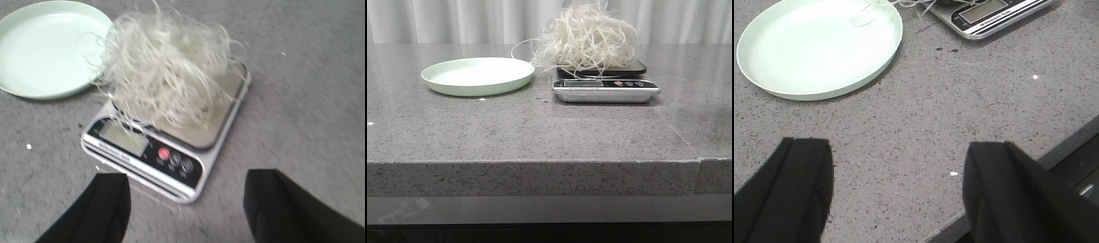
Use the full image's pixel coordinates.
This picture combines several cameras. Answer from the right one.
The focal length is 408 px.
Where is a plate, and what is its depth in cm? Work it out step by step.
Position in the image: (820, 40)
Edge pixels: (736, 61), (903, 28)
Size in the image = sqrt((903 - 736)**2 + (61 - 28)**2) = 170 px
Real size ~ 17.9 cm
Distance from the camera = focal length * real size / size in the image = 408 * 17.9 / 170 = 43.0 cm
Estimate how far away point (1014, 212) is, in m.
0.087
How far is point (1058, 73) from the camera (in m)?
0.407
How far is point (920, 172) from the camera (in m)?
0.341
